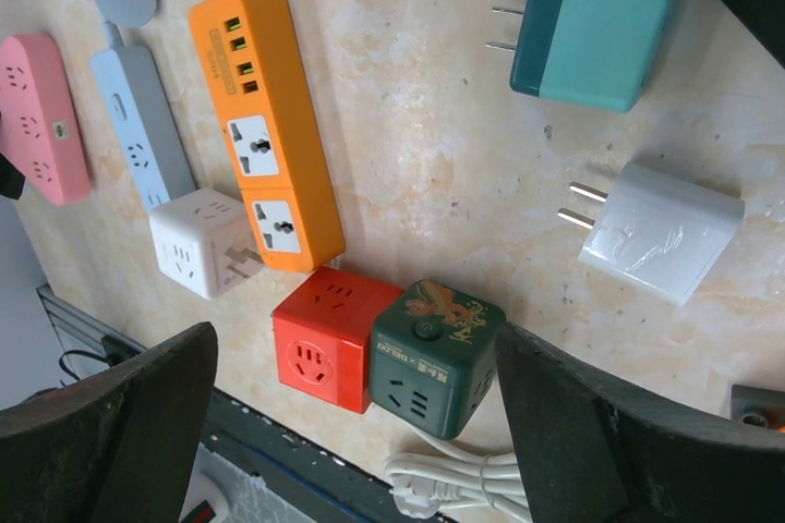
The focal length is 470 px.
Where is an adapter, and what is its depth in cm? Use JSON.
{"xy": [665, 228], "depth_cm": 16.9}
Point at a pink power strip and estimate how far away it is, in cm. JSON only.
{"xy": [20, 86], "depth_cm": 41.1}
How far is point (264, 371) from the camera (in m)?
0.442
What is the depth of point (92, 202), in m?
0.505
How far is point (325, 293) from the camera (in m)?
0.282
